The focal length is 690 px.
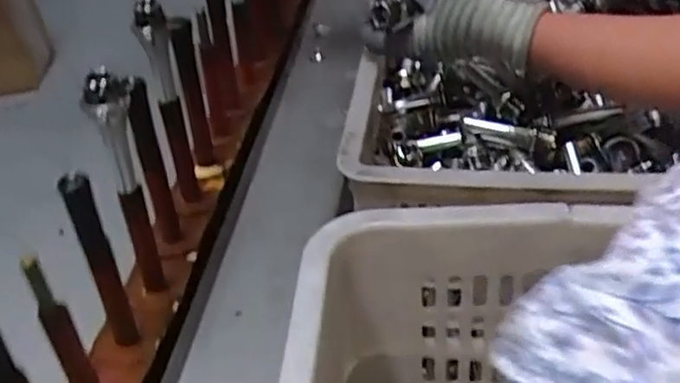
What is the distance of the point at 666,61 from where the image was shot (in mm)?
540

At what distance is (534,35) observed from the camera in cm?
56.8

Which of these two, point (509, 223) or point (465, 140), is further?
point (465, 140)

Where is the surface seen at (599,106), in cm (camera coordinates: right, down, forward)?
(23.5, -7.7, 62.7)

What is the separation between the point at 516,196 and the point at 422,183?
2.60 inches

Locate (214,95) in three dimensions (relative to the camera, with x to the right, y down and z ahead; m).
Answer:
(-0.130, -0.100, 0.721)

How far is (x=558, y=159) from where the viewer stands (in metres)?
0.627

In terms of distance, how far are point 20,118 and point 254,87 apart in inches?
12.79

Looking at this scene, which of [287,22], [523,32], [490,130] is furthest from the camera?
[287,22]

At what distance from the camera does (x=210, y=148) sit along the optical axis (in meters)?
0.668

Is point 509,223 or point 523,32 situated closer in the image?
point 509,223

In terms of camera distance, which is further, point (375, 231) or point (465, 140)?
point (465, 140)

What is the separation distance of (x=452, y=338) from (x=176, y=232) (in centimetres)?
24.3

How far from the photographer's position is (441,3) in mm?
587

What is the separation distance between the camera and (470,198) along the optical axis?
0.500m

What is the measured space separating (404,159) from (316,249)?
0.266 m

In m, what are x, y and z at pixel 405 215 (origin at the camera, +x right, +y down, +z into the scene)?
(0.040, 0.014, 0.420)

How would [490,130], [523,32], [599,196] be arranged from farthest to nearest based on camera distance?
[490,130], [523,32], [599,196]

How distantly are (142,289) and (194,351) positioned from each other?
0.215 feet

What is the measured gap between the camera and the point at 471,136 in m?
0.654

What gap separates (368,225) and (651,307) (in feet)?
0.598

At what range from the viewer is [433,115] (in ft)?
2.302

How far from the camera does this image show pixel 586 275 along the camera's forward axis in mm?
292
